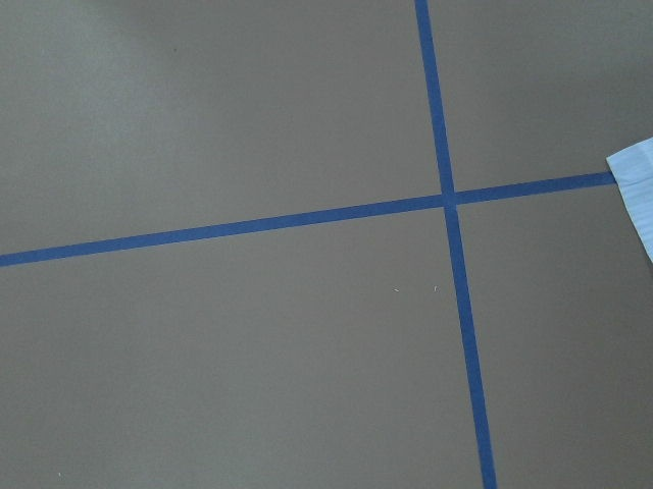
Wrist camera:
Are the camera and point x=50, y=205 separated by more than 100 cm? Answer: No.
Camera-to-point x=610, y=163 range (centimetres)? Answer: 35.9 cm.
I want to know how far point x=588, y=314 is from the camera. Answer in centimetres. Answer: 35.3 cm.
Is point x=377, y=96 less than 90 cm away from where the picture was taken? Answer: Yes.
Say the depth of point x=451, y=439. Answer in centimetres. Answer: 35.8 cm.
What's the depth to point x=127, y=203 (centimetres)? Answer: 40.0 cm.
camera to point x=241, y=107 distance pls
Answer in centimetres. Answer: 39.5 cm.
